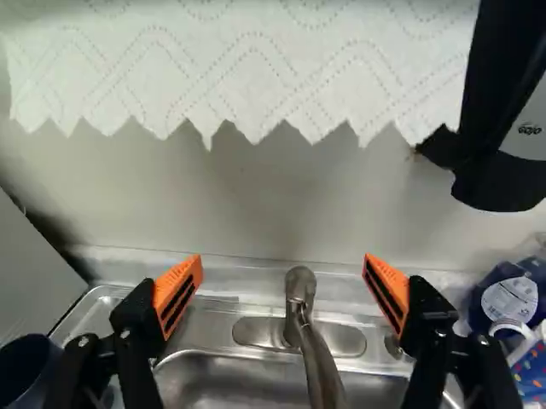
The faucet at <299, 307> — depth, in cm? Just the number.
30.3
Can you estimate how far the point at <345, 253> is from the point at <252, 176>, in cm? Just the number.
23.6
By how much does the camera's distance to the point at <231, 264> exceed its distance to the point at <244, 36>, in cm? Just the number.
35.6
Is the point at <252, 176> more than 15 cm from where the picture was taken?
yes
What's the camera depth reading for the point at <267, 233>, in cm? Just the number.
39.5
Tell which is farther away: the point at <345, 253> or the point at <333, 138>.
point at <345, 253>
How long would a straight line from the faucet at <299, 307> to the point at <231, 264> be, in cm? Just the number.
18.9
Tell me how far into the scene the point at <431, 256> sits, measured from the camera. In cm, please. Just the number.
38.7
